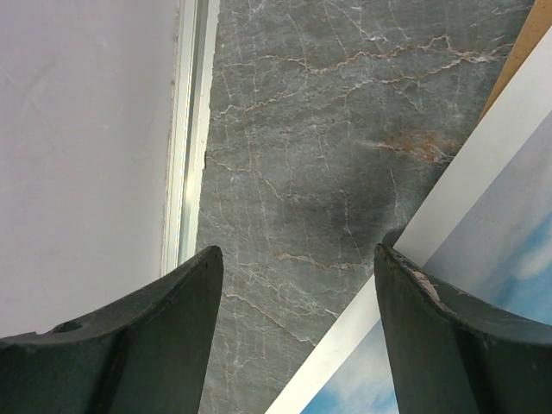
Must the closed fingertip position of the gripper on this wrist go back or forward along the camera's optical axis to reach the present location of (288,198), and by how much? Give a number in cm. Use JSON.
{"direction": "forward", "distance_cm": 2.2}

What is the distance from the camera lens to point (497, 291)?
0.410 feet

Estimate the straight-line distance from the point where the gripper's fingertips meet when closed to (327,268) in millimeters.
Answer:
24

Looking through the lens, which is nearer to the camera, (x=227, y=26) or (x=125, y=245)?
(x=227, y=26)

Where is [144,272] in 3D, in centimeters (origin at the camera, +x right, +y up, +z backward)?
(-10.7, -5.3, -31.3)

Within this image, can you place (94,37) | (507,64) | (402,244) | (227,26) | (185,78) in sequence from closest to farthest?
1. (507,64)
2. (402,244)
3. (227,26)
4. (94,37)
5. (185,78)

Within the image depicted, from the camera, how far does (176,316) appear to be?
0.313 ft

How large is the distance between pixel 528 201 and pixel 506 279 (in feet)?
0.09

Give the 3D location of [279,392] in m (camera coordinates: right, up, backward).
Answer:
(0.002, -0.101, -0.202)

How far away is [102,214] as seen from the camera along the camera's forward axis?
0.26 metres

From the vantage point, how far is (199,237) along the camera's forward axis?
0.21 meters

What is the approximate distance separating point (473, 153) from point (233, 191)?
11.3 cm

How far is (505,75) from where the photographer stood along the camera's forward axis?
0.11 m

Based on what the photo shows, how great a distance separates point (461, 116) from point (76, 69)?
8.08 inches

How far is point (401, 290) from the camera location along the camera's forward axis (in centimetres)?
10.7

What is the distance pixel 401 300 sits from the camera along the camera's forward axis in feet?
0.35

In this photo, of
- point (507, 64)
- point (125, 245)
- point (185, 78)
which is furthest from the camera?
point (125, 245)

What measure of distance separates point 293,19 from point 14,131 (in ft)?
0.52

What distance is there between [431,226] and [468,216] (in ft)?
0.04

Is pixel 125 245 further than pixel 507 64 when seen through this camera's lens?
Yes

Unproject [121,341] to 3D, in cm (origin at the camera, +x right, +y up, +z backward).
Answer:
(-2.7, -2.4, -6.8)

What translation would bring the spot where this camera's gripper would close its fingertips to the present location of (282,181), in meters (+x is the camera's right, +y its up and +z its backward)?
(-0.006, 0.031, -0.022)

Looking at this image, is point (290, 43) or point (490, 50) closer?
point (490, 50)

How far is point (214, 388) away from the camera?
236mm

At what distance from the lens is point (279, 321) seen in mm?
191

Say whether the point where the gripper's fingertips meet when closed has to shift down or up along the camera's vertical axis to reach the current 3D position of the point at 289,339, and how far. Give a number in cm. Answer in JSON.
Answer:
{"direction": "down", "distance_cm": 4.8}

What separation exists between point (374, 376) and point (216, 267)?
8.8cm
